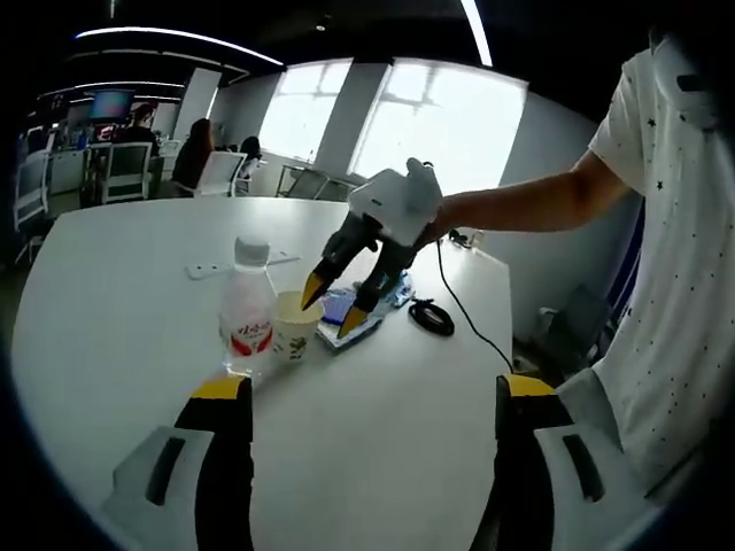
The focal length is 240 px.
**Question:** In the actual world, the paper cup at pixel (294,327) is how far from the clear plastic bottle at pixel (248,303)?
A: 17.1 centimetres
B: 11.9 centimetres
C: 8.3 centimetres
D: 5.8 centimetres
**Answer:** C

